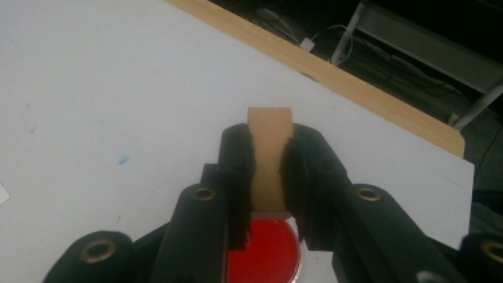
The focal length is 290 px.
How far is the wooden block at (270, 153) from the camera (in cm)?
10.0
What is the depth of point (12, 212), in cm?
23.2
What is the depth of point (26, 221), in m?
0.23
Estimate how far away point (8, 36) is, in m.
0.36
